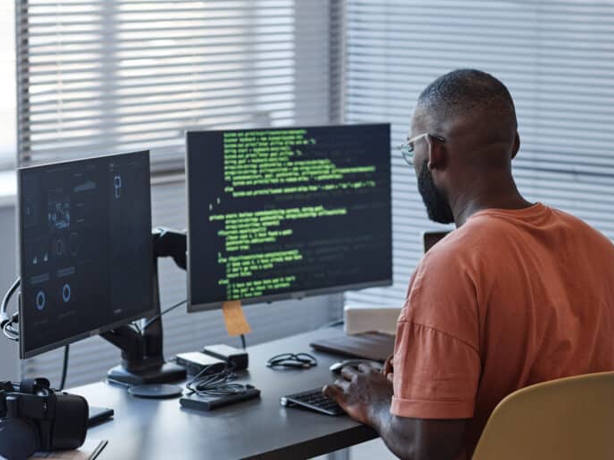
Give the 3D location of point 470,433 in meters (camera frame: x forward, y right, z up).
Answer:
(1.93, 0.30, -0.37)

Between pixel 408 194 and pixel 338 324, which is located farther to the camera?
pixel 408 194

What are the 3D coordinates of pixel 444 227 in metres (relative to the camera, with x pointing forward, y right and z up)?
(3.50, 0.46, 0.01)

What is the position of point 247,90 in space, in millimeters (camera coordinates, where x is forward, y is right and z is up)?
(3642, -206, 485)

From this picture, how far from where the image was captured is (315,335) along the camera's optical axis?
2894mm

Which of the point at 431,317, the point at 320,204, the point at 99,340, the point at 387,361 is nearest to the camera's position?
the point at 431,317

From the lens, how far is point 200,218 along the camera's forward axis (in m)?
2.53

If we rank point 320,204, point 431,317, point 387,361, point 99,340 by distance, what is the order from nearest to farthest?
point 431,317 → point 387,361 → point 320,204 → point 99,340

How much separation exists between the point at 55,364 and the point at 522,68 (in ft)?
5.76

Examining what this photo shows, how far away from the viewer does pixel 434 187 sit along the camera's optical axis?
2094 millimetres

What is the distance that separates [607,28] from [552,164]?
465mm

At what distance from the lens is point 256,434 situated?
2.10m

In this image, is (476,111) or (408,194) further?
(408,194)

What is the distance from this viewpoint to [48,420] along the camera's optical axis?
191cm

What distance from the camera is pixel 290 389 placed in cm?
241

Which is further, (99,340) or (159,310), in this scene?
(99,340)

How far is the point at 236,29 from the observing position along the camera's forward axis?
359cm

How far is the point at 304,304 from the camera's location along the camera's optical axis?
3.88 m

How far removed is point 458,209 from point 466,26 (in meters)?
1.65

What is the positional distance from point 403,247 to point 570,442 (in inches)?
75.9

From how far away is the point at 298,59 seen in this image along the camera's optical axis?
3807 mm

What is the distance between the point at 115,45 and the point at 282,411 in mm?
1457

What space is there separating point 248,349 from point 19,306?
0.84 m
